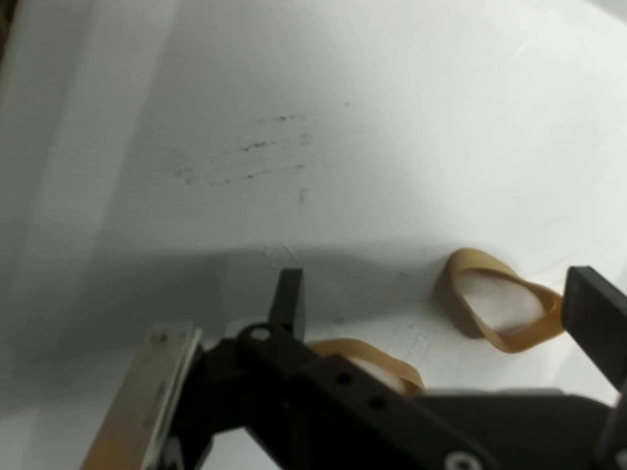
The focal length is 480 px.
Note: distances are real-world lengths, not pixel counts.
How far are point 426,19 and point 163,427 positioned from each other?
5.54 inches

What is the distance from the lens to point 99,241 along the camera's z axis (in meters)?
0.175

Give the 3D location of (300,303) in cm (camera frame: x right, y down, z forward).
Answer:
(-0.4, 2.1, 14.8)

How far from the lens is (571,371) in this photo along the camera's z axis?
193 millimetres

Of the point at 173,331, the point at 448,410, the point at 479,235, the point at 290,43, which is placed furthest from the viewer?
the point at 479,235

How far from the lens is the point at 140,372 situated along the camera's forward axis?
4.16 inches

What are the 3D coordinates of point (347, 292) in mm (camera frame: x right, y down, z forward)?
(13, 22, 182)

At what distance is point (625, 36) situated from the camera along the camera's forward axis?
0.157 metres

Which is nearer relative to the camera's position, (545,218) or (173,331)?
(173,331)

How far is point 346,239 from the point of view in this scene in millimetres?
177

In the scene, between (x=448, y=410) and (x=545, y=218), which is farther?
(x=545, y=218)

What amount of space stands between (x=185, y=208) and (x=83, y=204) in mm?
34

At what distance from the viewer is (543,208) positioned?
17.5 cm

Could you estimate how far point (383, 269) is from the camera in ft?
0.592

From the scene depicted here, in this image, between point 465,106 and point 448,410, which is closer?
point 448,410

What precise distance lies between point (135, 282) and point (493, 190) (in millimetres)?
135

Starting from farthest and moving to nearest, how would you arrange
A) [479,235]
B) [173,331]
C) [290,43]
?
[479,235] > [290,43] > [173,331]

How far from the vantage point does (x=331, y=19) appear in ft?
0.510

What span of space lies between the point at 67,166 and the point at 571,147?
6.91 inches

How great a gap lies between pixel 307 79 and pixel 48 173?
0.092 meters

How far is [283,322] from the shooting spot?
0.126 meters

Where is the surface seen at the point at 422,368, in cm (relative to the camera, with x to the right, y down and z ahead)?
(4.4, 5.4, 19.2)

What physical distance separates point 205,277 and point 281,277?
39mm
